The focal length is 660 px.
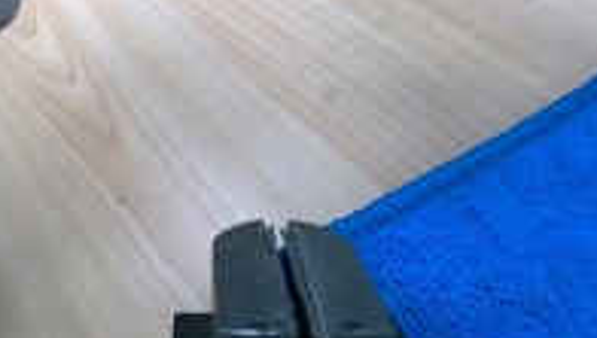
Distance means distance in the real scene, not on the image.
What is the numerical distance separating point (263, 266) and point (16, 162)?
157 millimetres

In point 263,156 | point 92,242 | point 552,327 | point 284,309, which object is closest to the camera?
point 284,309

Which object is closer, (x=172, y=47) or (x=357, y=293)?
(x=357, y=293)

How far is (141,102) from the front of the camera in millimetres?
237

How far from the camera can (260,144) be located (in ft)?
0.722

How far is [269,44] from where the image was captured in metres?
0.257

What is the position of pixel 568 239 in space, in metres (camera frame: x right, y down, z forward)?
(0.071, 0.019, 0.186)

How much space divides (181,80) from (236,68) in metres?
0.021

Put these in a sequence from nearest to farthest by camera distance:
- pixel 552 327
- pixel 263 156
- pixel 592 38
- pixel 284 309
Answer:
1. pixel 284 309
2. pixel 552 327
3. pixel 263 156
4. pixel 592 38

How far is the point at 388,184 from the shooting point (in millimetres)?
206

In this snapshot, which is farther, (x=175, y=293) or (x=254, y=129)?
(x=254, y=129)

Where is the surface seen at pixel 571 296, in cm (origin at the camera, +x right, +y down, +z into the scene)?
(6.9, 3.3, 17.5)

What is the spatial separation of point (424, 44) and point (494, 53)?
0.080 feet

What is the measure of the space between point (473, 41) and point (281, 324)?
7.80 inches

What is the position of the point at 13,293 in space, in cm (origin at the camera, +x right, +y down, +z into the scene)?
(-8.3, 3.6, 18.1)

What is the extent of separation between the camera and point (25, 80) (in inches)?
9.79

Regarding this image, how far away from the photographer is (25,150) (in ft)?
0.727

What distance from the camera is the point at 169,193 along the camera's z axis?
206 millimetres

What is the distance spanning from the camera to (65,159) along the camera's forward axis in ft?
0.714

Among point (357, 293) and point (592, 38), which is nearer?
point (357, 293)

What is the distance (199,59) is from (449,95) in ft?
0.300

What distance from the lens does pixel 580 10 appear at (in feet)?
0.864

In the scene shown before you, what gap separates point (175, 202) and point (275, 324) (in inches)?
5.21
